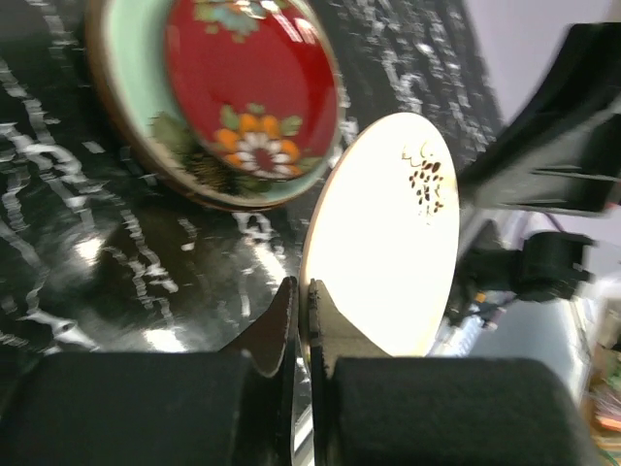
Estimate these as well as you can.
- How far does pixel 498,421 sit from pixel 67,49 in metres? Leave out the unit.
= 0.315
- Need depth of pixel 67,49 from the camera. Measure in metres. Leave out the unit.
= 0.250
- Let me know the depth of pixel 498,421. Measure in metres. Leave out the unit.
= 0.030
